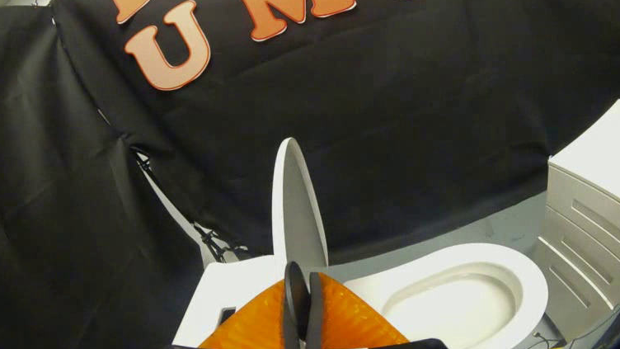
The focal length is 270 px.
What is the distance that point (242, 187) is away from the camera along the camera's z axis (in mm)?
1116

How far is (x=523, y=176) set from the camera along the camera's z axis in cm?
109.7

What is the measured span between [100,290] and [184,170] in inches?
26.87

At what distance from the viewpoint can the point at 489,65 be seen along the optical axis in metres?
0.84

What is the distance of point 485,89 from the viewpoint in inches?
34.92

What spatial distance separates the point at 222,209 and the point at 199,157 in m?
0.31

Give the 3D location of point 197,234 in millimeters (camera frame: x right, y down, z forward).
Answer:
(-533, 331, 1180)

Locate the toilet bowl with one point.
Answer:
[468,292]

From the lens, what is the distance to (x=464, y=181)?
110.7cm

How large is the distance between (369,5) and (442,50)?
32.9cm

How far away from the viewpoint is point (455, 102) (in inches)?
36.10

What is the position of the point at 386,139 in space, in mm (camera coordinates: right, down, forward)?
(290, -150, 989)

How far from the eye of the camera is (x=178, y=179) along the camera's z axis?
3.564ft

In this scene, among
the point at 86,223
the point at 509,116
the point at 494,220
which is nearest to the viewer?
the point at 86,223

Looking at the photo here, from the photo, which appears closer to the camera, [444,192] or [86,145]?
[86,145]

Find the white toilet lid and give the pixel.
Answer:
[298,201]

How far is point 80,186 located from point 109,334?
573 mm

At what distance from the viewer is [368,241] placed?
50.46 inches

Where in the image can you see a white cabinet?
[599, 218]

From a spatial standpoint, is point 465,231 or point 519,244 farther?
point 465,231
